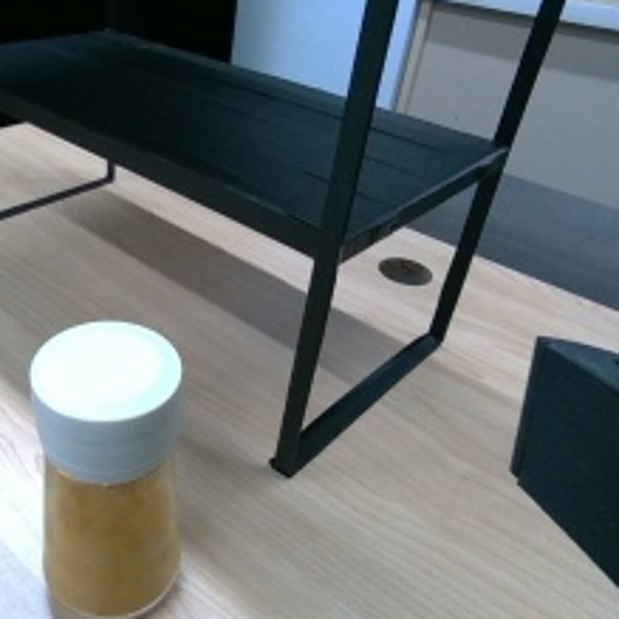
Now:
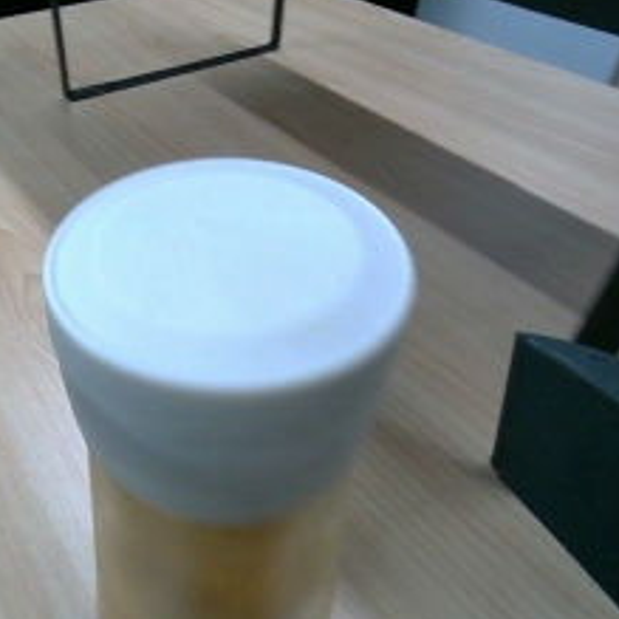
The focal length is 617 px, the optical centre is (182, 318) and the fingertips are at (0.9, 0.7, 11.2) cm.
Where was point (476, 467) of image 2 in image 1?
[261, 467]
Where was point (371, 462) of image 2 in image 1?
[202, 472]
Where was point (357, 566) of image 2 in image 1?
[194, 533]
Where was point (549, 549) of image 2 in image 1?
[302, 506]
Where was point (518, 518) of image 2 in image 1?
[285, 492]
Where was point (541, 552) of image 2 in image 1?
[304, 506]
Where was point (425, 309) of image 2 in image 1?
[229, 373]
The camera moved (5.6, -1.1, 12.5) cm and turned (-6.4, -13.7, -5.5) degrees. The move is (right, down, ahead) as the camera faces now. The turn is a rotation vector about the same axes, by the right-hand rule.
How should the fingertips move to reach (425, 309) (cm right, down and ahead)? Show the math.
In image 1: (229, 373)
Lens distortion: too large to triangulate
Estimated depth ≈ 31.6 cm
Right of the camera = (x - centre x) × depth / focal length = (425 - 182) × 31.6 / 617 = 12.4 cm
Down from the camera = (y - centre y) × depth / focal length = (309 - 318) × 31.6 / 617 = -0.5 cm
From the fingertips = (right, down, depth) - fingertips = (12.4, -0.5, 31.6) - (0.9, 0.7, 11.2) = (11.5, -1.2, 20.4) cm
Between the fingers? no
